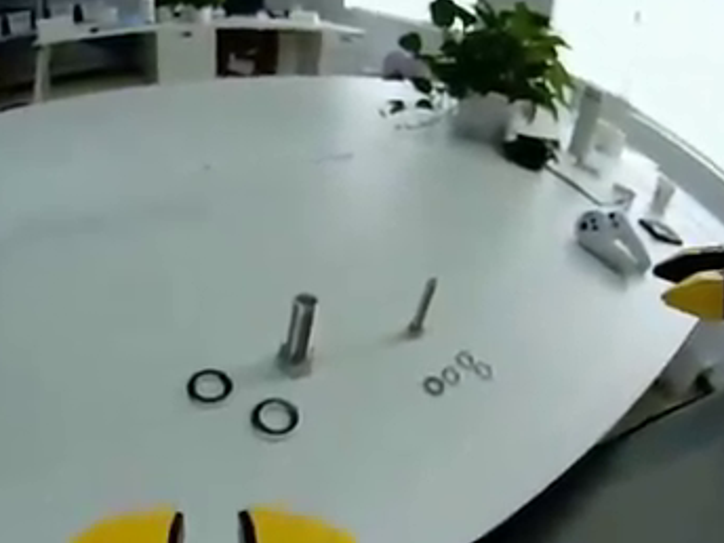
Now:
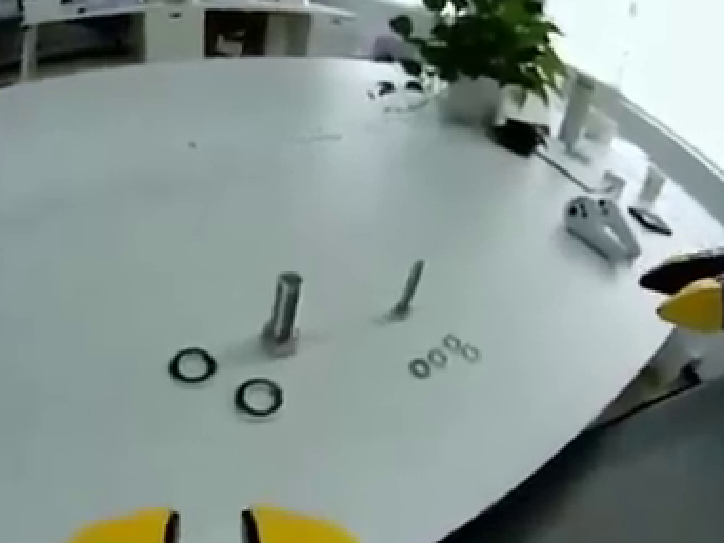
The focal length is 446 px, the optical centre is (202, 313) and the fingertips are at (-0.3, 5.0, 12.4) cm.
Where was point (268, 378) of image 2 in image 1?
[283, 397]
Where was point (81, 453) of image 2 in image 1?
[96, 471]
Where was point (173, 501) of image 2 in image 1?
[178, 502]
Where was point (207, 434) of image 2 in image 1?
[223, 453]
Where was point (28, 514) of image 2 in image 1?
[41, 528]
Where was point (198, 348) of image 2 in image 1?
[215, 369]
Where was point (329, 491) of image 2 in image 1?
[342, 509]
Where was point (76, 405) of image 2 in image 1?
[92, 424]
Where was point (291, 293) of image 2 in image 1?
[306, 313]
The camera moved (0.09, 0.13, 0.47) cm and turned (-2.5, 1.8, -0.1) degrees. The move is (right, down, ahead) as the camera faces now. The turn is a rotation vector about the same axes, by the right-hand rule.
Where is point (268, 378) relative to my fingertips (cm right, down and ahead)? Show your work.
Match in image 1: (283, 397)
Lens distortion: small
Without the rotation = (283, 397) rotated by (2.5, -1.8, 0.1) degrees = (268, 377)
Shift in y = 377 - 378 = -1 px, too small to triangulate
Estimated depth: about 33.6 cm
Right of the camera = (x - centre x) * depth / focal length = (268 - 202) * 33.6 / 446 = 5.0 cm
Down from the camera = (y - centre y) * depth / focal length = (378 - 313) * 33.6 / 446 = 4.9 cm
Offset = (right, down, depth) - fingertips = (5.0, 4.9, 33.6) - (-0.3, 5.0, 12.4) = (5.3, -0.1, 21.2) cm
Between the fingers? no
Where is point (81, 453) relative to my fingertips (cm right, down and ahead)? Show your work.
Match in image 1: (96, 471)
Lens distortion: small
Without the rotation = (96, 471) rotated by (2.5, -1.8, 0.1) degrees = (82, 450)
Shift in y = 450 - 453 = -3 px, too small to triangulate
Estimated depth: about 28.9 cm
Right of the camera: about -8.4 cm
Down from the camera: about 9.7 cm
Offset = (right, down, depth) - fingertips = (-8.4, 9.7, 28.9) - (-0.3, 5.0, 12.4) = (-8.1, 4.7, 16.5) cm
Between the fingers? no
